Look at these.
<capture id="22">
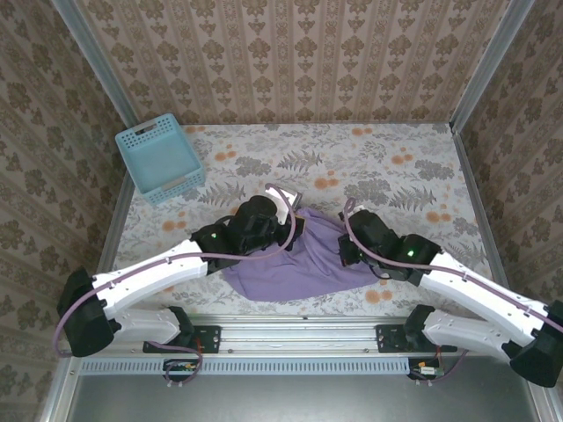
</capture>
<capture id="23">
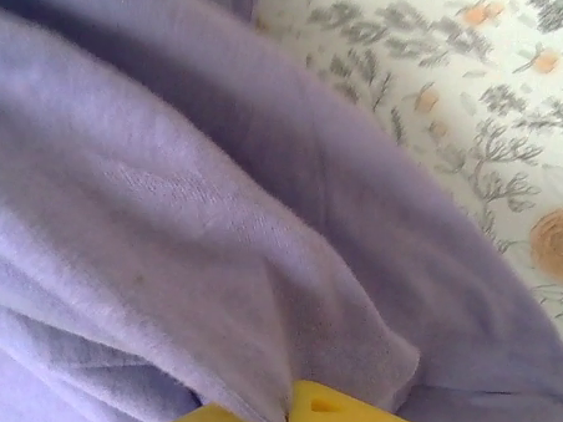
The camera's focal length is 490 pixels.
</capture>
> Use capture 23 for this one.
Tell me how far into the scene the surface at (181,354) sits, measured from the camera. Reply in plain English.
The depth of the surface at (181,354) is 0.067 meters.
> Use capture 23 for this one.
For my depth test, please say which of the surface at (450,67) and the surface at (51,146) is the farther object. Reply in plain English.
Between the surface at (450,67) and the surface at (51,146), the object deeper in the scene is the surface at (450,67).
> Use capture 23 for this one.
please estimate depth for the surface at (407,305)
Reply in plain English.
The range from the camera to the surface at (407,305) is 0.184 meters.
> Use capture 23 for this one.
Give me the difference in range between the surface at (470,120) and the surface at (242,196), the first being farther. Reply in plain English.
Subtracting the depth of the surface at (242,196) from that of the surface at (470,120) gives 0.185 meters.
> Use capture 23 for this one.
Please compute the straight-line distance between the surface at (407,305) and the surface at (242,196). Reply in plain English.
As the crow flies, the surface at (407,305) to the surface at (242,196) is 0.121 meters.
